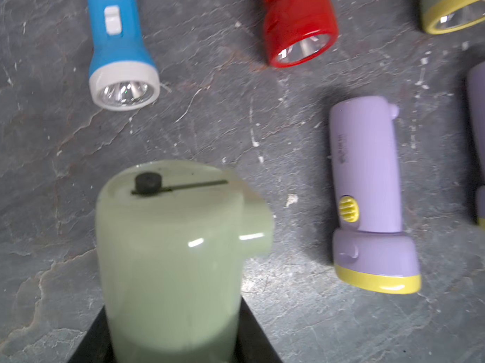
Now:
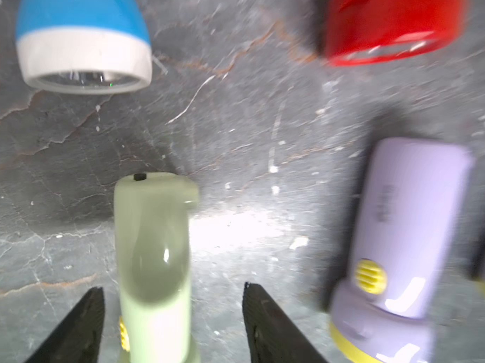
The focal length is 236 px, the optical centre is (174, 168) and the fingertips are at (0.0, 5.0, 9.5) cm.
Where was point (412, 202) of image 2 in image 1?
[356, 141]
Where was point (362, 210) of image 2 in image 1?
[333, 164]
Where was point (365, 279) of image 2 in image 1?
[346, 211]
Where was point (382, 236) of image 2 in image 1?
[346, 173]
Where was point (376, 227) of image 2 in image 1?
[341, 167]
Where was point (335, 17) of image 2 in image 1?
[266, 38]
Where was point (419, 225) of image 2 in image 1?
[367, 156]
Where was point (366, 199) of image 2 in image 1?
[333, 154]
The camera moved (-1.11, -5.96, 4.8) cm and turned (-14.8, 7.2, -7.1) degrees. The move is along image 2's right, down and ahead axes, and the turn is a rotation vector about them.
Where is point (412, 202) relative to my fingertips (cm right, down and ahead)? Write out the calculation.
Same point in image 1: (356, 141)
Lens distortion: small
Without the rotation = (356, 141) rotated by (14.8, -7.2, 7.1) degrees = (326, 102)
Shift in y = 102 - 202 = -100 px
Pixels from centre = 102 - 168 = -66 px
Depth = (focal length * move down - pixels from centre * move ahead) / shift = (236 * (-5.96) - (-66) * 4.8) / (-100) = (-1406.56 - (-316.8)) / (-100) = -1089.76 / (-100) = 10.9 cm
Right of the camera = (x - centre x) * depth / focal length = (412 - 174) * 10.9 / 236 = 11.0 cm
Down from the camera = (y - centre y) * depth / focal length = (202 - 168) * 10.9 / 236 = 1.6 cm
Offset = (right, down, depth) - fingertips = (11.0, 1.6, 10.9) - (0.0, 5.0, 9.5) = (11.0, -3.4, 1.4) cm
Between the fingers? no
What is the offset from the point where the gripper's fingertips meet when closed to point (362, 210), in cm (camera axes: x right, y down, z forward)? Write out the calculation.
Same point in image 1: (333, 164)
Lens distortion: small
Without the rotation = (333, 164) rotated by (14.8, -7.2, 7.1) degrees = (300, 121)
Shift in y = 121 - 210 = -89 px
Pixels from centre = 121 - 168 = -47 px
Depth = (focal length * move down - pixels from centre * move ahead) / shift = (236 * (-5.96) - (-47) * 4.8) / (-89) = (-1406.56 - (-225.6)) / (-89) = -1180.96 / (-89) = 13.3 cm
Right of the camera = (x - centre x) * depth / focal length = (362 - 174) * 13.3 / 236 = 10.6 cm
Down from the camera = (y - centre y) * depth / focal length = (210 - 168) * 13.3 / 236 = 2.4 cm
Offset = (right, down, depth) - fingertips = (10.6, 2.4, 13.3) - (0.0, 5.0, 9.5) = (10.6, -2.6, 3.8) cm
Between the fingers? no
